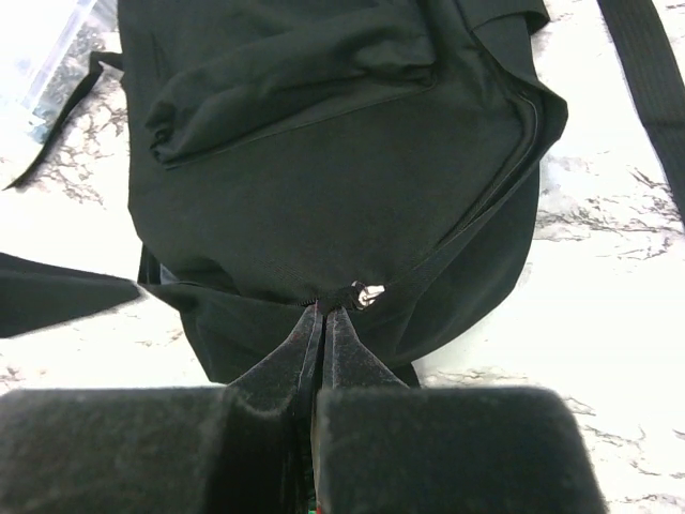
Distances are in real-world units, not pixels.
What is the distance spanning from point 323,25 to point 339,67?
29 millimetres

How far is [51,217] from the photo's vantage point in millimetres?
446

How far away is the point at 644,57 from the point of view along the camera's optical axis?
10.54 inches

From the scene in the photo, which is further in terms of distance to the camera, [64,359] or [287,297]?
[64,359]

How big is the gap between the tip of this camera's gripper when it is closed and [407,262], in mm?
121

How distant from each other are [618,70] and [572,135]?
0.167 ft

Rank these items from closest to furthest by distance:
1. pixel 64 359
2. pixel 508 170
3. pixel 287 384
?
pixel 287 384, pixel 508 170, pixel 64 359

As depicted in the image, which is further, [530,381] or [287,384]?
[530,381]

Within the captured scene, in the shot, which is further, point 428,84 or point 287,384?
point 428,84

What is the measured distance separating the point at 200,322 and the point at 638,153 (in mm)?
301

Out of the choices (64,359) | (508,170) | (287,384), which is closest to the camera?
(287,384)

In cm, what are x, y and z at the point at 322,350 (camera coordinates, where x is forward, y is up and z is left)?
(10.3, -2.2, 0.6)

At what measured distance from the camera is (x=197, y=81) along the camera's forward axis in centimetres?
29.3

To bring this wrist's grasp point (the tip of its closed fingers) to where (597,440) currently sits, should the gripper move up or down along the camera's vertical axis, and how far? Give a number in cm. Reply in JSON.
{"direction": "down", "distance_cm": 9.0}

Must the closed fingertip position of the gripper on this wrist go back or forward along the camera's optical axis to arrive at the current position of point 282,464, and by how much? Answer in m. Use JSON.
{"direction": "back", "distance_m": 0.095}

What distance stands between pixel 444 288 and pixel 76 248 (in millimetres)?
379

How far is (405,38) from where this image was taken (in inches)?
10.91

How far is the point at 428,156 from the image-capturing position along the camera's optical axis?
275mm

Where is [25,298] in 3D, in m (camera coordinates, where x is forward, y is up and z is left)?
(0.159, -0.015, 0.124)

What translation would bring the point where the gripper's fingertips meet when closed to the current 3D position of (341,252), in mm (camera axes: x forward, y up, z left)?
(122, 25, -3)

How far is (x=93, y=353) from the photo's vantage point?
1.312ft

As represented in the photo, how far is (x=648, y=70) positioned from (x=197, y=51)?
12.61 inches

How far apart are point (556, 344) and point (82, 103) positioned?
0.510m

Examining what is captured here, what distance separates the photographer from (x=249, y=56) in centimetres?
28.2

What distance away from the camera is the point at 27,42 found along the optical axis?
45.9cm

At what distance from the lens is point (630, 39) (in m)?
0.272

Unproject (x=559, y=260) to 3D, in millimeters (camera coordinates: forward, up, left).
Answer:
(271, 0, -139)
